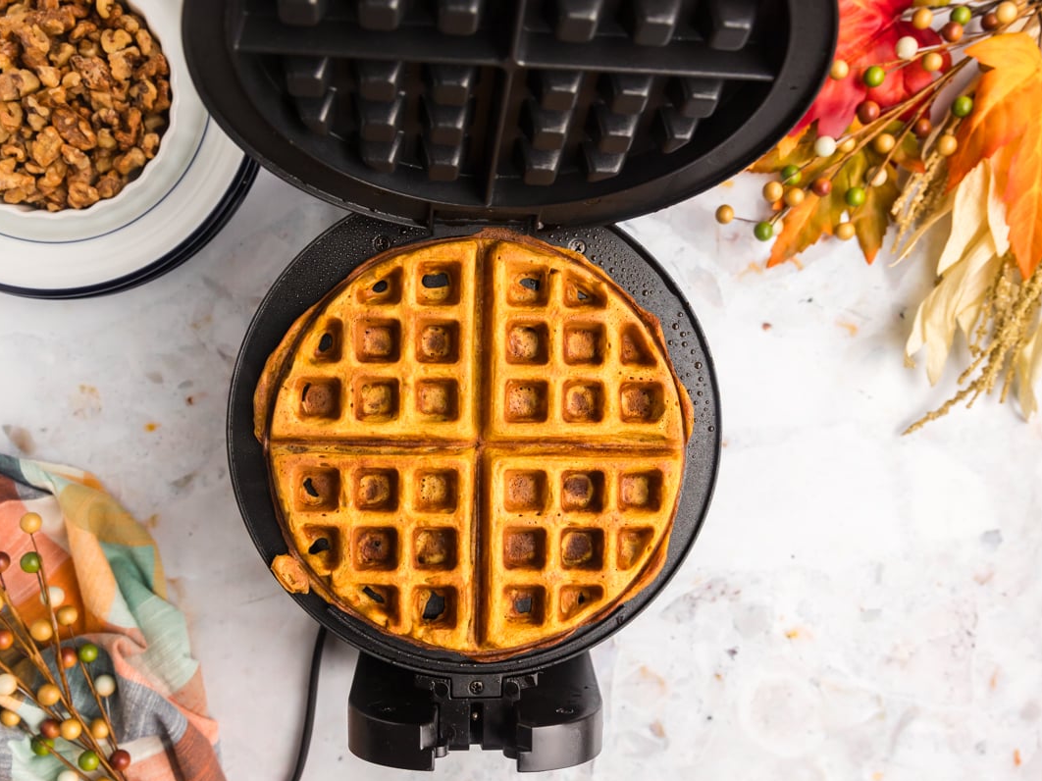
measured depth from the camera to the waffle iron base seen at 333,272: 470 mm.
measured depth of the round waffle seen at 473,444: 468 mm.
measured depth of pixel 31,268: 519 mm.
